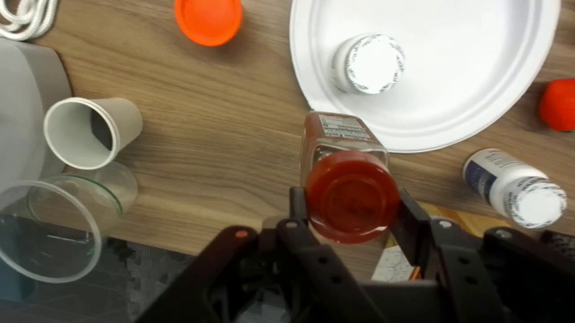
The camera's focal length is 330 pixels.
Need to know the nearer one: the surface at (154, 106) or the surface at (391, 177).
surface at (391, 177)
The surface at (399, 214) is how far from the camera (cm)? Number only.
15.3
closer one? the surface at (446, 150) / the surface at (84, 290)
surface at (446, 150)
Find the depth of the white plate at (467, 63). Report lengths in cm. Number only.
29.9
